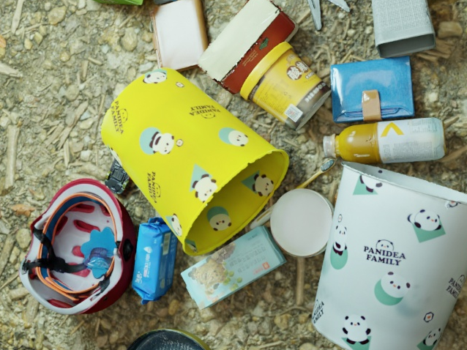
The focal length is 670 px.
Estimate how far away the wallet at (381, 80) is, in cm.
111.9
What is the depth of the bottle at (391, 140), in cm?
109.0
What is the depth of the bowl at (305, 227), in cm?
112.2
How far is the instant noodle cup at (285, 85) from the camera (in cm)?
113.3
